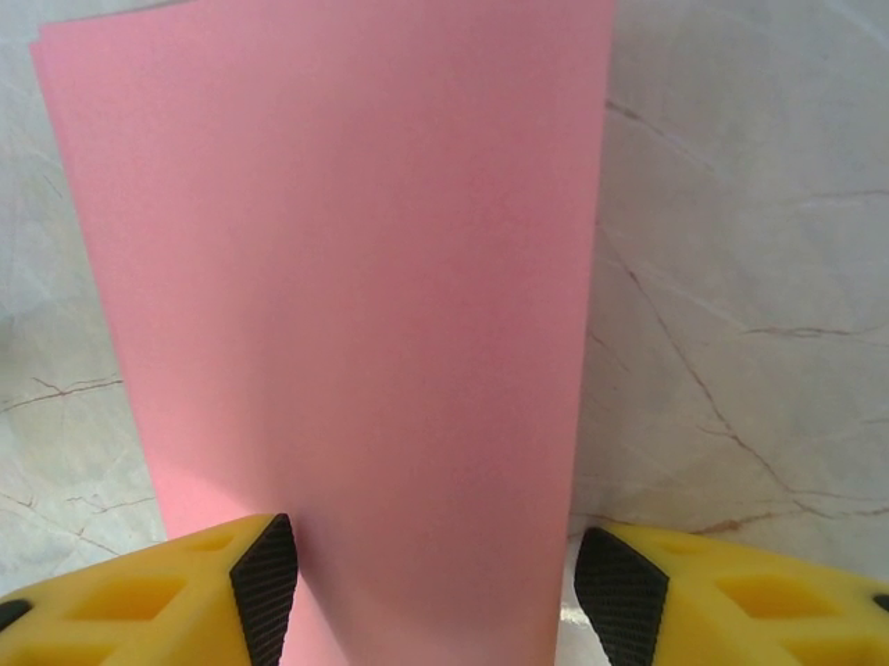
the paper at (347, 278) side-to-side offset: 1.3 cm to the left
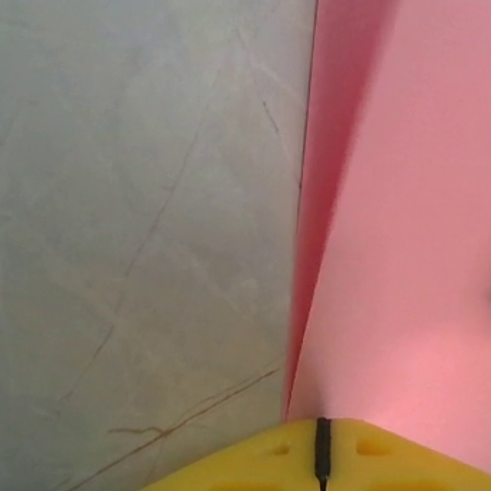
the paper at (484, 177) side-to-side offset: 3.0 cm to the right
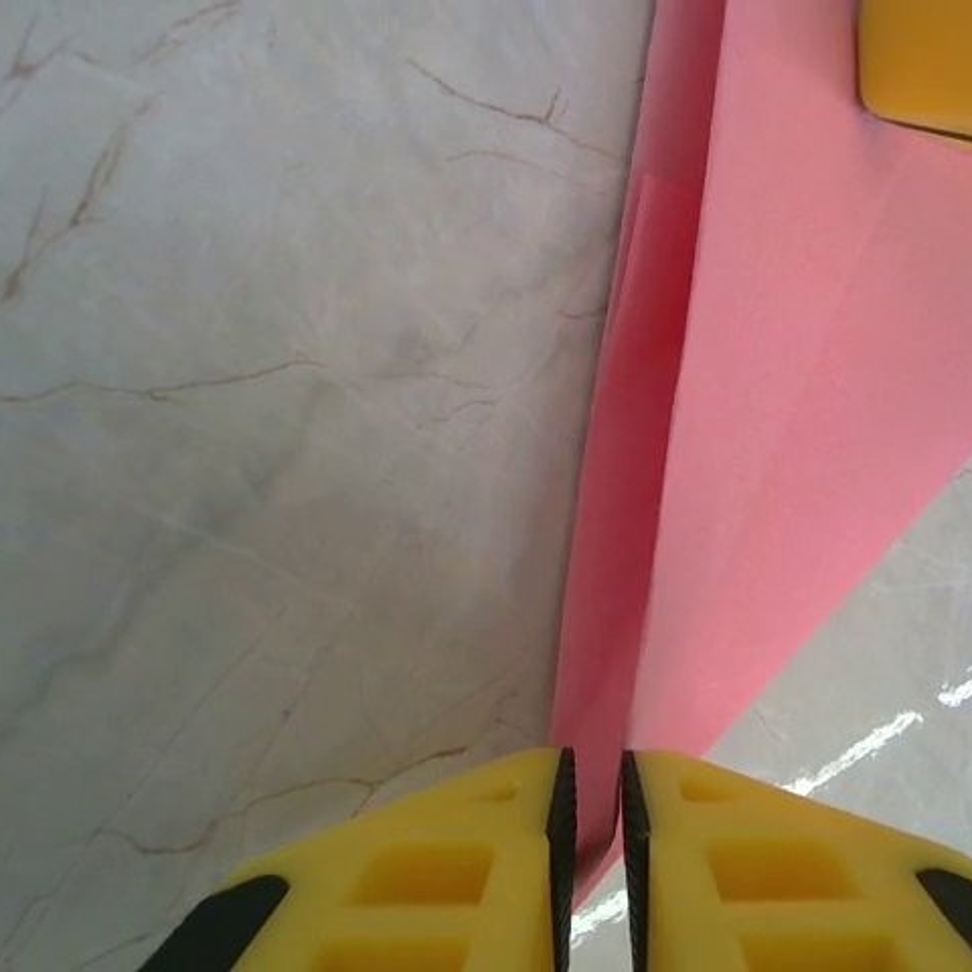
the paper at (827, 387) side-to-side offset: 3.4 cm to the right
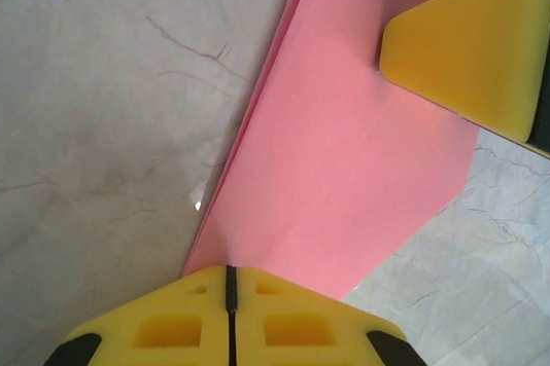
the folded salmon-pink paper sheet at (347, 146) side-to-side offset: 3.1 cm to the right
